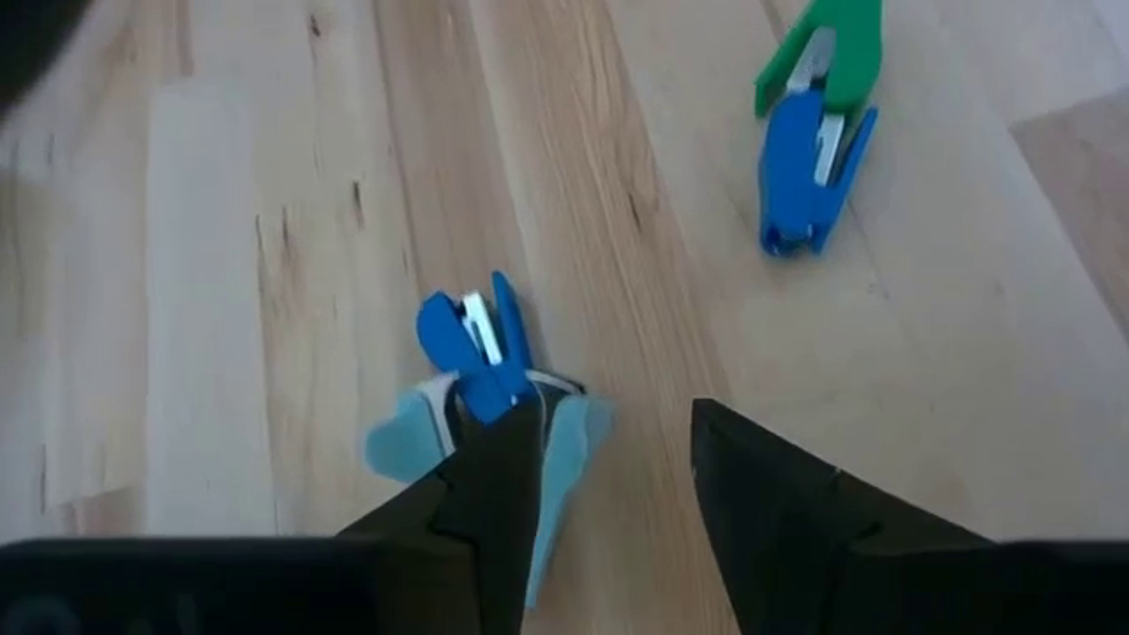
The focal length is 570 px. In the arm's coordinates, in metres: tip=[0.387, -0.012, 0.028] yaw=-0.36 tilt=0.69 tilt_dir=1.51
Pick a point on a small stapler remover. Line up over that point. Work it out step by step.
Small stapler remover: pixel (477, 397)
Spot straight below the gripper: (645, 442)
Offset right in the image ~ -0.038 m
Offset up in the image ~ 0.010 m
Image right, in the arm's axes = (cos(yaw), sin(yaw)) = (cos(-0.36), sin(-0.36)) = (0.936, -0.352)
Image up, in the arm's axes = (-sin(yaw), cos(yaw)) = (0.352, 0.936)
Move = offset right * image right + offset up * image up = -0.038 * (0.936, -0.352) + 0.010 * (0.352, 0.936) = (-0.032, 0.023) m
New position = tip + move = (0.387, -0.012) + (-0.032, 0.023) = (0.355, 0.011) m
Length of the move = sqrt((-0.032)**2 + 0.023**2) = 0.039 m
Lined up to begin with (within 0.02 m)? 0.039 >= 0.02, so no
